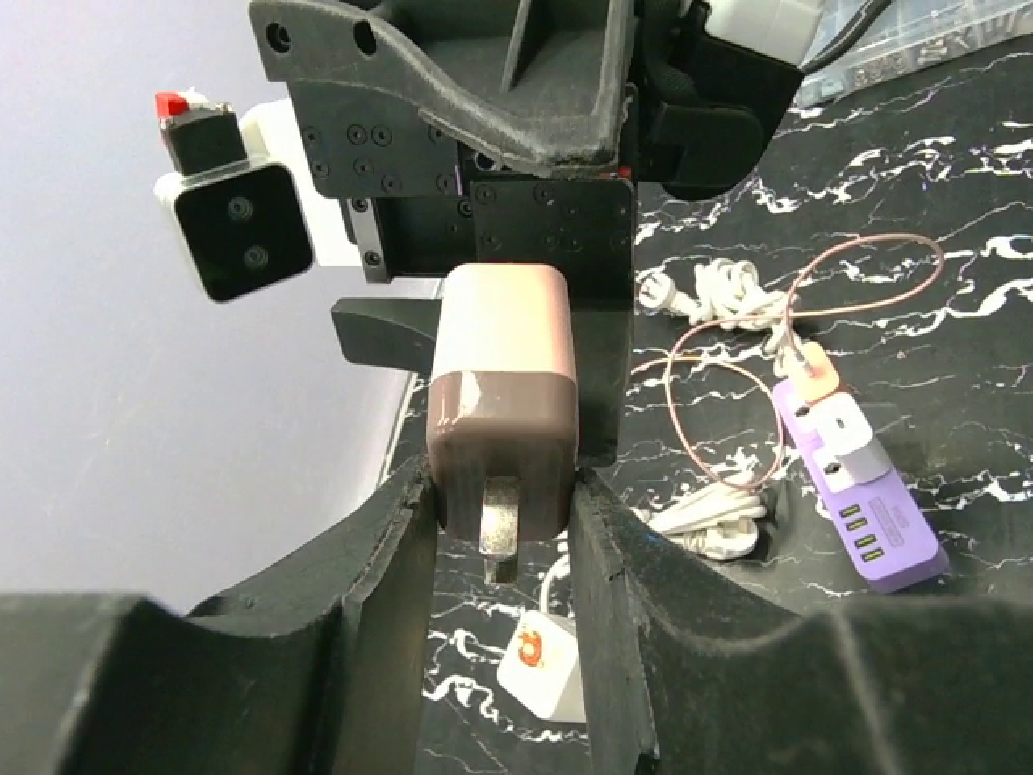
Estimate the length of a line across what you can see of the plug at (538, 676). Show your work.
Real span ≈ 7.0 cm
Edges: (532, 610), (543, 719)
Span in pixels = √((543 - 532)² + (719 - 610)²) = 110 px
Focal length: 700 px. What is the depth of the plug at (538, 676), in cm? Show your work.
Depth = focal length × real span / span in pixels = 700 × 7.0 / 110 = 44.5 cm
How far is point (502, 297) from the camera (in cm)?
13.7
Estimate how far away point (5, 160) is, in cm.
58.5
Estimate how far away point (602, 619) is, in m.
0.102
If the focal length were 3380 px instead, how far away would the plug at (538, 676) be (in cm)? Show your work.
Depth = focal length × real span / span in pixels = 3380 × 7.0 / 110 = 215.1 cm
